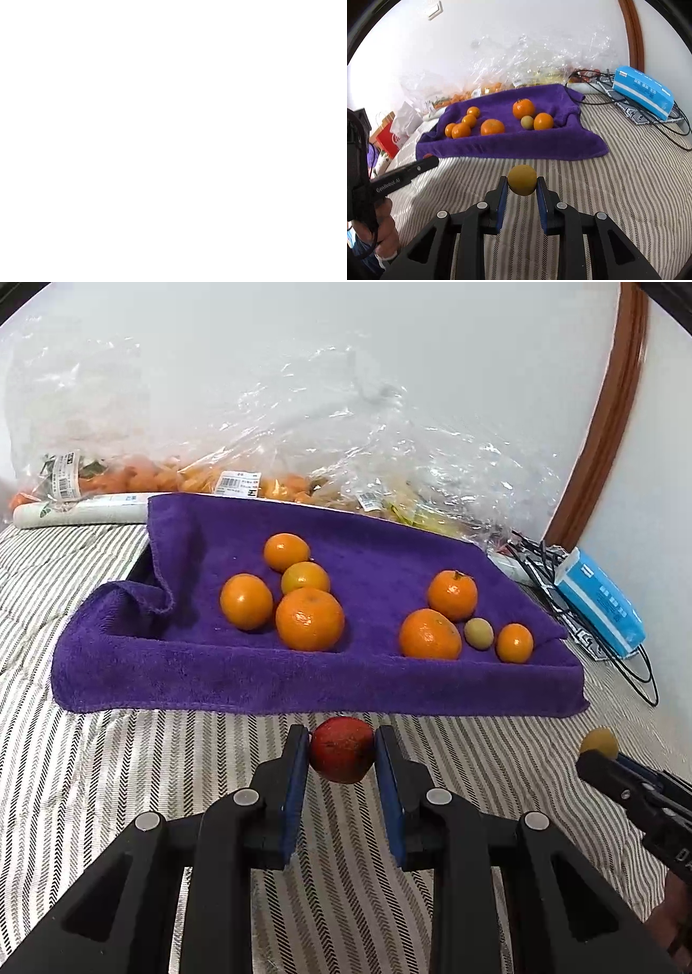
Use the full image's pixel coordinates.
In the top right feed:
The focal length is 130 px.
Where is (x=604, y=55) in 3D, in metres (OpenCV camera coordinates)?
(0.286, -0.317, 0.314)

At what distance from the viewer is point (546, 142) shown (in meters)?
0.17

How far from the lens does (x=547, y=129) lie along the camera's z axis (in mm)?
165

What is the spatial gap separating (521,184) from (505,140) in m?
0.09

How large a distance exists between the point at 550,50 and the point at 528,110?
0.867 feet

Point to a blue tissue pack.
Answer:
(643, 92)

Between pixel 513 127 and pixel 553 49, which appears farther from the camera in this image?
pixel 553 49

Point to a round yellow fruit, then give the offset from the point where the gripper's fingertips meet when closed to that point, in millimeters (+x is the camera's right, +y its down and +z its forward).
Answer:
[522,180], offset (-1, -9, -22)

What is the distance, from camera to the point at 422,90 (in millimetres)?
361

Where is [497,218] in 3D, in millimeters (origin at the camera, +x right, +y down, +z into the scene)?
(-14, 42, 68)

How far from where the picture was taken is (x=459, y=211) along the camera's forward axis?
14.5cm

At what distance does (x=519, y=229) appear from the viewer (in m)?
0.12

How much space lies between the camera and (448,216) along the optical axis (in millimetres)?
63

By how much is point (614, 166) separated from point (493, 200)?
0.15 m

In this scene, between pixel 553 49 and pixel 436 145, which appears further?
pixel 553 49

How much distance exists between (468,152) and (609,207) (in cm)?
21.8

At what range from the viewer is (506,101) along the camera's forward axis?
1.136 ft

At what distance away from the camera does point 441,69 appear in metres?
0.45

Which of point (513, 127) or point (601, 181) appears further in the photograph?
point (513, 127)
